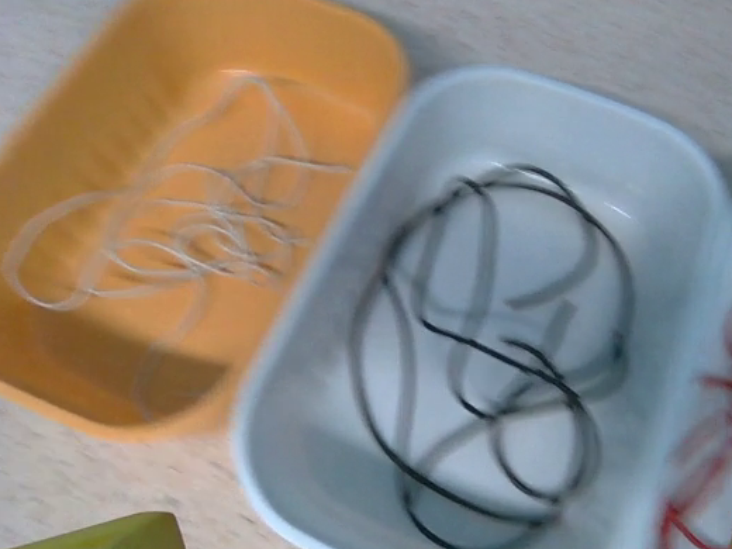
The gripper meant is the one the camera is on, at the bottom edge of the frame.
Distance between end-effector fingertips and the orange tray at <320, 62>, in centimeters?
31.4 cm.

